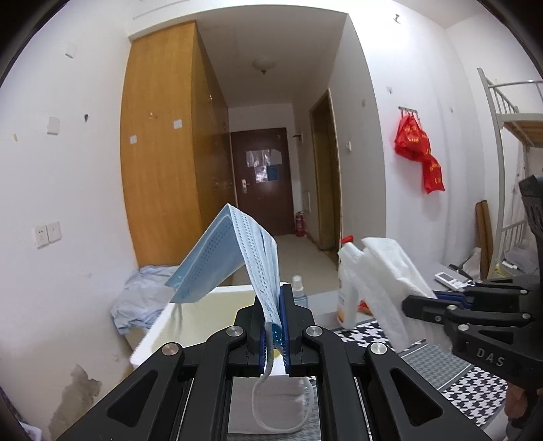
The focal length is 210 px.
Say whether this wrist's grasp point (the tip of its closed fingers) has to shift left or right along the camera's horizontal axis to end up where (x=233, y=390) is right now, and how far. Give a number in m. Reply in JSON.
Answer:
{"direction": "left", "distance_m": 0.036}

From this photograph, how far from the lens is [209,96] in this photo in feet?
5.581

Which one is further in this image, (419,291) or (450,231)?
(450,231)

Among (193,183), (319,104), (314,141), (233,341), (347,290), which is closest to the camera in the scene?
(233,341)

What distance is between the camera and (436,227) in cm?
138.0

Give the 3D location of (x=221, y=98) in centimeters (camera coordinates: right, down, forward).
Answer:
(-76.0, -201.5, 252.8)

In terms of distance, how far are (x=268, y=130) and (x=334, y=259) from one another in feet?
8.475

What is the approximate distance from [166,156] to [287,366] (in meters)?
1.446

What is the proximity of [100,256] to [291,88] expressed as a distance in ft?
10.906

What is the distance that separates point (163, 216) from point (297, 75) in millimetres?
2542

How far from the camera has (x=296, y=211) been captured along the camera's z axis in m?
3.927

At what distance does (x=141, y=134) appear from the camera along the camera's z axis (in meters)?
1.120

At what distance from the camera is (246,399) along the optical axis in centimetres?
15.8

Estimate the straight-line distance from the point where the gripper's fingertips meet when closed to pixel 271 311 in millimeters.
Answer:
35

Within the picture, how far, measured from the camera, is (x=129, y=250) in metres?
1.256

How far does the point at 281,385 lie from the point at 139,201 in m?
1.487

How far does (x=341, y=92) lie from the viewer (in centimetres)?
156.2

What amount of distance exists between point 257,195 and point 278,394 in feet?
12.305

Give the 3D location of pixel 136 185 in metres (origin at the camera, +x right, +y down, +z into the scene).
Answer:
(-0.959, -0.354, 1.207)

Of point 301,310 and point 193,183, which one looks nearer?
point 301,310

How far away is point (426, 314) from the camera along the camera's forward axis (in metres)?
0.116

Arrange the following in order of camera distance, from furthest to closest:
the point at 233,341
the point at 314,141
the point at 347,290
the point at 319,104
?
the point at 314,141 → the point at 319,104 → the point at 347,290 → the point at 233,341

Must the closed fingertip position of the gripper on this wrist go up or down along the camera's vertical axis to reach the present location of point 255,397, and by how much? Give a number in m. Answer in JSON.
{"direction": "down", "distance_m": 0.121}

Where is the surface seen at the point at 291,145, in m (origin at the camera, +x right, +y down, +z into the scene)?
(0.343, -1.670, 3.613)

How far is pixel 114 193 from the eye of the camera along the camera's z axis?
1.089 metres

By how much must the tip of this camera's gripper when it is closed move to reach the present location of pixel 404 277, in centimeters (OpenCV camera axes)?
(11.1, 0.1, 1.9)

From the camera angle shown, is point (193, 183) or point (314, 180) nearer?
point (193, 183)
